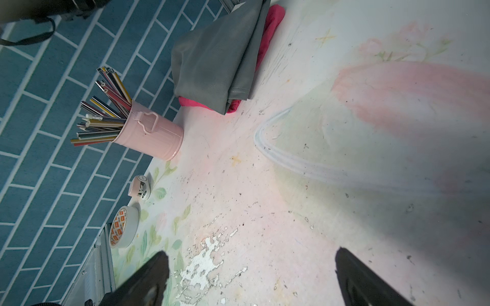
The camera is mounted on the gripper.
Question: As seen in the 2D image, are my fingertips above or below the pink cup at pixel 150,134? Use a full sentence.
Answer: The fingertips appear below the pink cup at pixel 150,134 in the 2D image.

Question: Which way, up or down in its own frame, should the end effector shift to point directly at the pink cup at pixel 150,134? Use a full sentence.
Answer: In the end effector's frame, pointing straight at the pink cup at pixel 150,134 requires the gripper to move down.

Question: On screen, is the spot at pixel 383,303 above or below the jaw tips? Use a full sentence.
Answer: The spot at pixel 383,303 appears below the jaw tips in the frame.

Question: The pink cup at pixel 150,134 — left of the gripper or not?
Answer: Yep

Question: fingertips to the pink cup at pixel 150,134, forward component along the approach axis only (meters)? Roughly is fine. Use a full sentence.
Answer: In the pointing direction, the distance still to close between the jaws and the pink cup at pixel 150,134 is 0.28 m.

